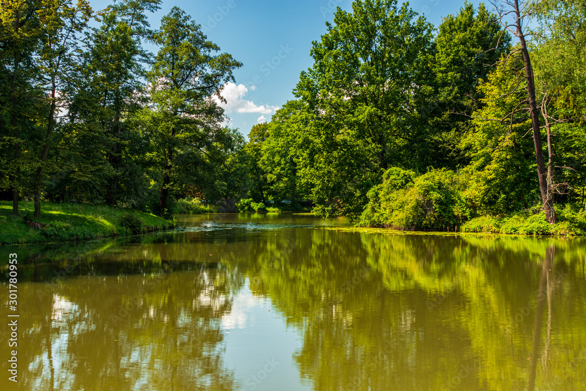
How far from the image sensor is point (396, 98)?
88.6 feet

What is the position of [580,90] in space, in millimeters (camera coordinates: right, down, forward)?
(14646, -5345, 19625)

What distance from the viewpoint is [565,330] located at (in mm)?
5328

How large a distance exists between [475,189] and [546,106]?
5.68 m

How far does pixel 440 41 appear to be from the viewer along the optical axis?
32.3m

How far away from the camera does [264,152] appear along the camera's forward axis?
204 ft

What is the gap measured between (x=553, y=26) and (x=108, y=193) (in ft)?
85.3

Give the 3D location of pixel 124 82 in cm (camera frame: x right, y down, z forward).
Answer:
(-1075, -718, 2458)

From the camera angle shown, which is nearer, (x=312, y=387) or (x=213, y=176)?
(x=312, y=387)

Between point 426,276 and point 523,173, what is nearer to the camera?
point 426,276

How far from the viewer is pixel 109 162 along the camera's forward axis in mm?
22031

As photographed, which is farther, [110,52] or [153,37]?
[153,37]

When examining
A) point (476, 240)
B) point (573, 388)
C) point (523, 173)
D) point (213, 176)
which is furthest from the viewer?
point (213, 176)

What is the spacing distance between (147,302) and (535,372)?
601 cm

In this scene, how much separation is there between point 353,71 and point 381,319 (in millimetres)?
24516

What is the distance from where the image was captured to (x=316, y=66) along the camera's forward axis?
28.8 meters

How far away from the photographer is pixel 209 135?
1093 inches

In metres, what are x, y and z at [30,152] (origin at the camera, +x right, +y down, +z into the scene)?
(-11.76, -1.94, 17.23)

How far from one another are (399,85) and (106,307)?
86.1 feet

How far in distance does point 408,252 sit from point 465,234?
8143 millimetres

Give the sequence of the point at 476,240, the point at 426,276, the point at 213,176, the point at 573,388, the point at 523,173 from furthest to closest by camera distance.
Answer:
the point at 213,176 > the point at 523,173 > the point at 476,240 > the point at 426,276 > the point at 573,388

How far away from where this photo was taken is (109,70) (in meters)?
21.7

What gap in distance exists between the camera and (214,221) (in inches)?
1446
